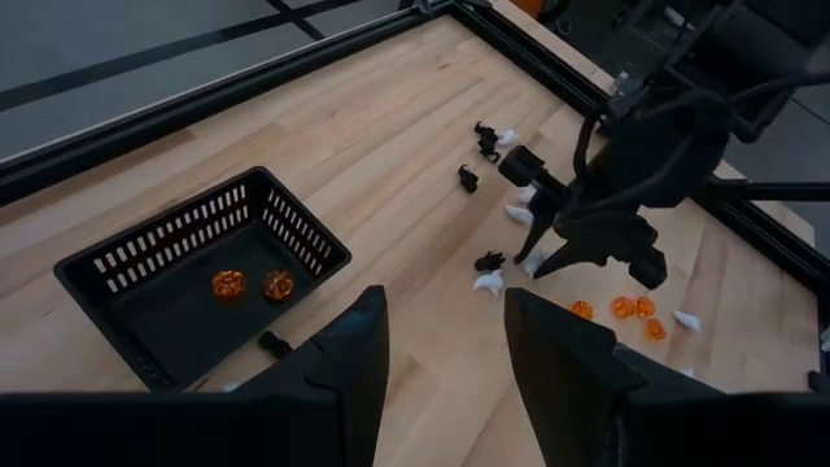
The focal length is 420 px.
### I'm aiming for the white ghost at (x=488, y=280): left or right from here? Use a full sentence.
To grasp the white ghost at (x=488, y=280), the jaws have to slide right.

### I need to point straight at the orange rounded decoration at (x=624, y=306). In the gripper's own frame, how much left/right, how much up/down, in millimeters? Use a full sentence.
Move the gripper 222 mm to the right and 179 mm down.

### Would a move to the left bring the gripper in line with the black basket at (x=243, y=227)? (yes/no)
Yes.

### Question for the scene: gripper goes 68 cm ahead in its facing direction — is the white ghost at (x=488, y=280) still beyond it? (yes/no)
No.

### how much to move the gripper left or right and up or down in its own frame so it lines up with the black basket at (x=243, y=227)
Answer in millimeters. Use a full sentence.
The gripper should go 164 mm to the left and 62 mm down.

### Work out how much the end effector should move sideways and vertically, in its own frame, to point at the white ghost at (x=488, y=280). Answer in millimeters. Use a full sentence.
Move the gripper 59 mm to the right and 129 mm down.

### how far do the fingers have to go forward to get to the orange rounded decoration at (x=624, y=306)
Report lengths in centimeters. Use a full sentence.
Projected onto the approach axis, the distance from the fingertips to the orange rounded decoration at (x=624, y=306) comes to 32.2 cm.

